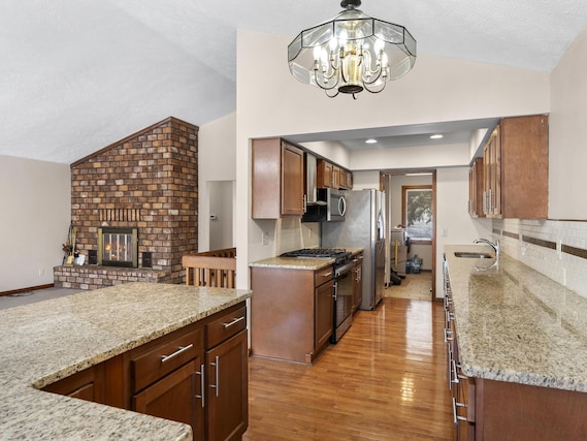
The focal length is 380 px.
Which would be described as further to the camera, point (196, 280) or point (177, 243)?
point (177, 243)

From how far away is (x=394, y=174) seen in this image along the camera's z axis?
6.25m

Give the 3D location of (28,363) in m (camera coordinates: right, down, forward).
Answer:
(-0.77, 0.41, 1.10)

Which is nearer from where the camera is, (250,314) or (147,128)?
(250,314)

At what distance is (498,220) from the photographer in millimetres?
4788

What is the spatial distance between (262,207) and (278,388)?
1564 mm

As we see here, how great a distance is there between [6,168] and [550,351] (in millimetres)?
7074

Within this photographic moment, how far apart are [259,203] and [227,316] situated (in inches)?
69.6

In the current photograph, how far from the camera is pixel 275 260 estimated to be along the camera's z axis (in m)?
3.69

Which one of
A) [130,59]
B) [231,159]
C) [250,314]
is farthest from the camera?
[231,159]

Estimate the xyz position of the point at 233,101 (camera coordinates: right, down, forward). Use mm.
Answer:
(-974, -1927, 6151)

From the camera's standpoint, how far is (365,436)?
2224 mm

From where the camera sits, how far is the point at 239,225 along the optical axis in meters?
3.56

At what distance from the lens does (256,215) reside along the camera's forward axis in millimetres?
3553

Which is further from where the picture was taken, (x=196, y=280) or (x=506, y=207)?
(x=196, y=280)

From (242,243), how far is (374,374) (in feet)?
5.28

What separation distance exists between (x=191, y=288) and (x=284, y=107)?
191 centimetres

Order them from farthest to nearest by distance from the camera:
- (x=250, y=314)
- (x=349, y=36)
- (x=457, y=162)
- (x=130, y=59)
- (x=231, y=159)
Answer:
1. (x=231, y=159)
2. (x=457, y=162)
3. (x=130, y=59)
4. (x=250, y=314)
5. (x=349, y=36)

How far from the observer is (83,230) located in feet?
22.2

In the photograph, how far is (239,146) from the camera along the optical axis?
11.7ft

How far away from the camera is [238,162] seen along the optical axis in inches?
141

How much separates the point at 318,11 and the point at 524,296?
2254mm

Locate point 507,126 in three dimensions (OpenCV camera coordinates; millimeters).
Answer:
(1491, -655, 2631)
